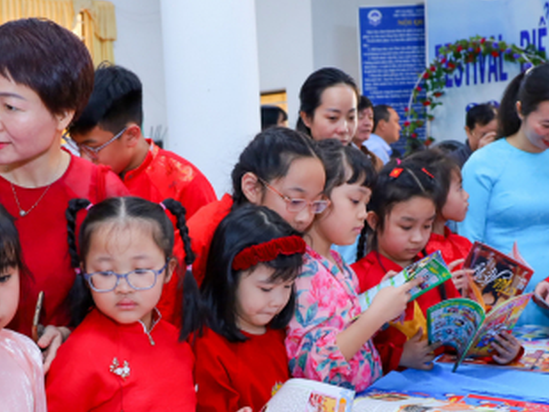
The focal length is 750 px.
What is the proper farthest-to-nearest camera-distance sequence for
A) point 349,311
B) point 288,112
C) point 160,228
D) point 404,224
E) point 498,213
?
point 288,112
point 498,213
point 404,224
point 349,311
point 160,228

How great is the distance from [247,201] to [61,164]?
551 millimetres

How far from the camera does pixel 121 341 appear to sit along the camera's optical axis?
1526 millimetres

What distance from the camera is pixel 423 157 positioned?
252 cm

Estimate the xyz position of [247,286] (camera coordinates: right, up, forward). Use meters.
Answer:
(-0.06, -0.18, 1.68)

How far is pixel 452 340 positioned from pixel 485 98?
20.2 feet

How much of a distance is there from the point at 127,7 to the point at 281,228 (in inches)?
332

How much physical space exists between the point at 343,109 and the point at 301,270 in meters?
1.39

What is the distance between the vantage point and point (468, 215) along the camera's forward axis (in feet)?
9.47

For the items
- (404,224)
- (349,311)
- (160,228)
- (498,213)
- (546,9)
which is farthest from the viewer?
(546,9)

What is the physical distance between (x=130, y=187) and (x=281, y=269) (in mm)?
1014

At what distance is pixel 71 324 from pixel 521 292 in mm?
1278

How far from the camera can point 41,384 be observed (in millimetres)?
1414

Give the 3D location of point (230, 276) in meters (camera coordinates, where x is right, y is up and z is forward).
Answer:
(-0.10, -0.16, 1.70)

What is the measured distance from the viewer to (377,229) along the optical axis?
231cm

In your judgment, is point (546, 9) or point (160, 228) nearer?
point (160, 228)

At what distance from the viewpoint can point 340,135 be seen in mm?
3142

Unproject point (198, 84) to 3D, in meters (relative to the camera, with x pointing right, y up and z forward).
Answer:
(-0.40, 0.62, 3.90)

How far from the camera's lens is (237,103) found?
3.95 m

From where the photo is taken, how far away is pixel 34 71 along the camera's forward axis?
1.55 m

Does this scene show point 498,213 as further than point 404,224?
Yes

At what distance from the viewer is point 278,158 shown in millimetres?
2004

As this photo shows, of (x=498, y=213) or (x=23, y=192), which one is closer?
(x=23, y=192)
